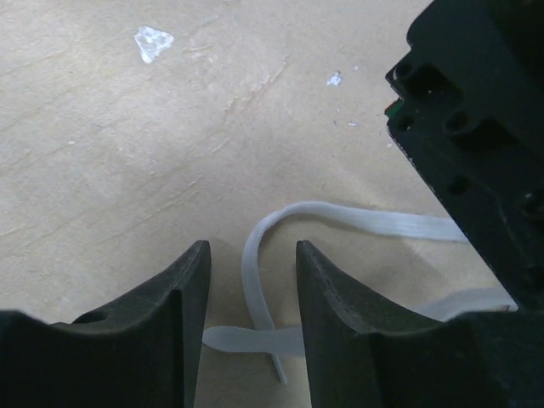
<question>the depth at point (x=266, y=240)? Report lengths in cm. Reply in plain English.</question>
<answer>Somewhere near 15.7 cm.</answer>
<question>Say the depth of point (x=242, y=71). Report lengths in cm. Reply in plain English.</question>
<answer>Looks like 16.8 cm.</answer>
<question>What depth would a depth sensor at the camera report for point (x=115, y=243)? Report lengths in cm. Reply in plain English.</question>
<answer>Around 14.8 cm.</answer>
